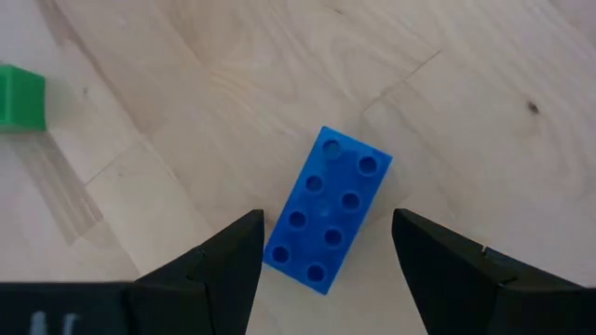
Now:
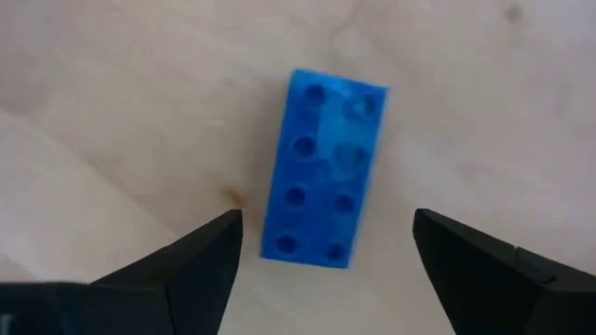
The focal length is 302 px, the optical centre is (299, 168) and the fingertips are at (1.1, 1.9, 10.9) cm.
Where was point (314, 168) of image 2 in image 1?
[316, 202]
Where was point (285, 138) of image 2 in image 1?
[302, 175]
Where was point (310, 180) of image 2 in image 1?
[311, 211]
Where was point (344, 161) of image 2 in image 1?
[340, 202]
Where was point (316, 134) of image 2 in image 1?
[323, 176]
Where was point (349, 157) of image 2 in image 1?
[346, 201]
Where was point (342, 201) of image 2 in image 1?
[332, 234]
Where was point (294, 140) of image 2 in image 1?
[307, 177]
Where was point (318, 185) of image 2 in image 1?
[317, 216]
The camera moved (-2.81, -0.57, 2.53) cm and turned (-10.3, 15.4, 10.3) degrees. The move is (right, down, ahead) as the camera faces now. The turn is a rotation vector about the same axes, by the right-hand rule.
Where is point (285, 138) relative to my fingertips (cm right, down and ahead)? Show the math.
In image 1: (302, 175)
Lens distortion: small
Without the rotation = (302, 175) rotated by (10.3, -15.4, -10.3) degrees = (215, 126)
Disparity in x = 215 - 285 = -70 px
Pixels from centre = 215 - 299 = -84 px
Depth = (focal length * move right - pixels from centre * move ahead) / disparity = (302 * (-2.81) - (-84) * 2.53) / (-70) = (-848.62 - (-212.52)) / (-70) = -636.1 / (-70) = 9.1 cm
Right of the camera = (x - centre x) * depth / focal length = (285 - 299) * 9.1 / 302 = -0.4 cm
Down from the camera = (y - centre y) * depth / focal length = (138 - 168) * 9.1 / 302 = -0.9 cm
From the fingertips = (right, down, depth) - fingertips = (-0.4, -0.9, 9.1) - (1.1, 1.9, 10.9) = (-1.5, -2.8, -1.8) cm
Would the fingertips close on that exact spot? no
